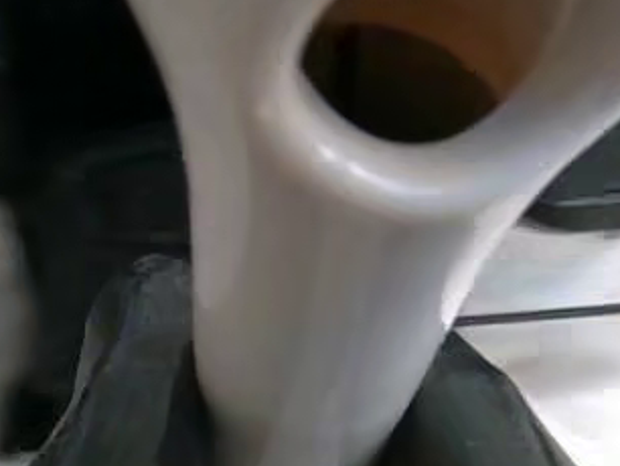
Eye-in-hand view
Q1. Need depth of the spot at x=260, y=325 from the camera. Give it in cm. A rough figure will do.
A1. 6 centimeters

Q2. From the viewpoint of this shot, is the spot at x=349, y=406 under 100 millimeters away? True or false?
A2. true

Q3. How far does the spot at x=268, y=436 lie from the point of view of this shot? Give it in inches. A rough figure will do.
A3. 3 inches

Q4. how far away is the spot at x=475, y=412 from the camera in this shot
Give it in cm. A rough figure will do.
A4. 7 centimeters

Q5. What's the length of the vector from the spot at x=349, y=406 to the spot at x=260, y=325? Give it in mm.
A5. 11 millimeters

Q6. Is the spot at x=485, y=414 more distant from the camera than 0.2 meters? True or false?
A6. false

